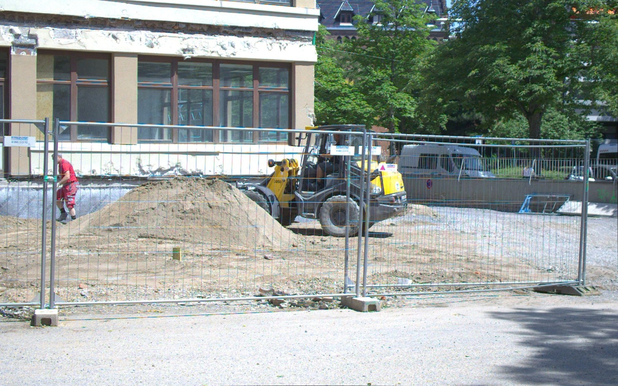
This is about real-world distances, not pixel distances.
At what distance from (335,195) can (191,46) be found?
9.69m

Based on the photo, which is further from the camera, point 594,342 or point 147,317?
point 147,317

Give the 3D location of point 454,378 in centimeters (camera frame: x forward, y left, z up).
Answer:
(851, -114, -145)

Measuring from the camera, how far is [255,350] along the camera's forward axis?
980cm

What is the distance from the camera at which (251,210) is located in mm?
22092

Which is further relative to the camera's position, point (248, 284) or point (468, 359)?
point (248, 284)

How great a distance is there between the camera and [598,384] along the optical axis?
8285 millimetres

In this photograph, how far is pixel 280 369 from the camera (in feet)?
29.3

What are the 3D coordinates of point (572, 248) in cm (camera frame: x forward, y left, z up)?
(2244, -541, -120)

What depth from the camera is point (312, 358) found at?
9.41 meters

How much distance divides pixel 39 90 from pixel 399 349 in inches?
867

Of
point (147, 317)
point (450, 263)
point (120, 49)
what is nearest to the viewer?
point (147, 317)

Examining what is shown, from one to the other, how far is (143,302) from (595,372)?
5.71m

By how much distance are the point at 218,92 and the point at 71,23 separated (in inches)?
380

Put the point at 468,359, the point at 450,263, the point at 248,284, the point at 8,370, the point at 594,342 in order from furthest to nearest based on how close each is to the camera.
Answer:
the point at 450,263 > the point at 248,284 > the point at 594,342 > the point at 468,359 > the point at 8,370

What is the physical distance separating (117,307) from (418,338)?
10.6ft

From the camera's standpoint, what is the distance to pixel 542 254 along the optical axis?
21024mm

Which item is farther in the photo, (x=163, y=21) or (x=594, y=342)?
(x=163, y=21)

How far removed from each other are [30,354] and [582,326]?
5626 millimetres

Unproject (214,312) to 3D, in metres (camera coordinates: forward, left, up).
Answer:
(12.12, 1.01, -1.35)

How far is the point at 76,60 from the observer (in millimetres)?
35596

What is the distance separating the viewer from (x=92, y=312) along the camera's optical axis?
11661 millimetres

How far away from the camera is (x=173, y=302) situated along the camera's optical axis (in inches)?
502
